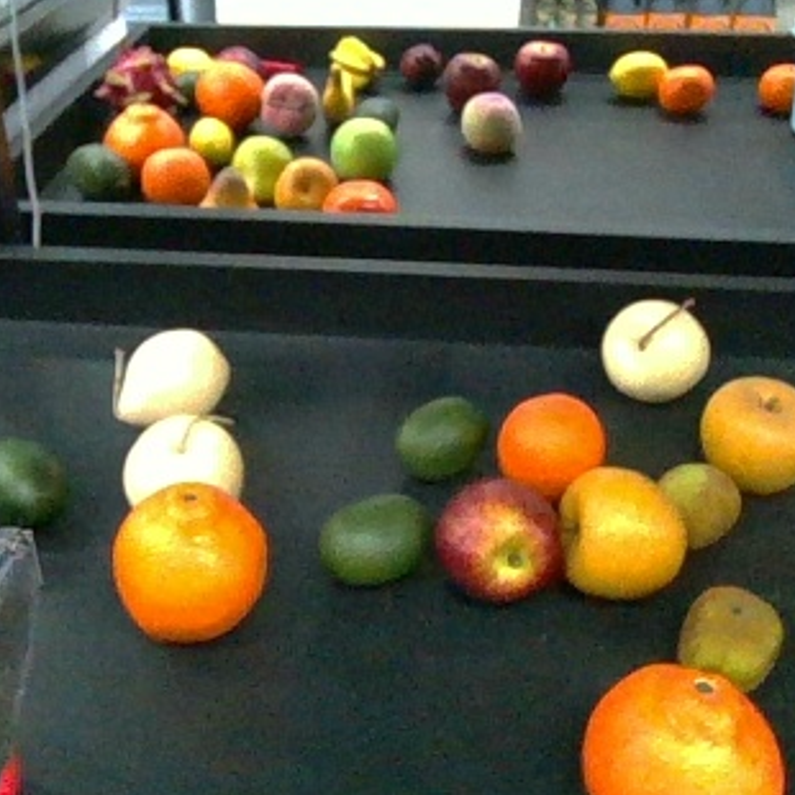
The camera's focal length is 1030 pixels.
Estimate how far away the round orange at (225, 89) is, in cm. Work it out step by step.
Physical size ≈ 9.4 cm
Endpoints: (198, 77), (259, 105)
Size in pixels = √((259 - 198)² + (105 - 77)²) = 67 px
Distance from the camera = focal length × physical size / size in pixels = 1030 × 9.4 / 67 = 144.5 cm
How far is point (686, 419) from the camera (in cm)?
83.2
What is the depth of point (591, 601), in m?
0.654
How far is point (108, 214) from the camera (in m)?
1.041
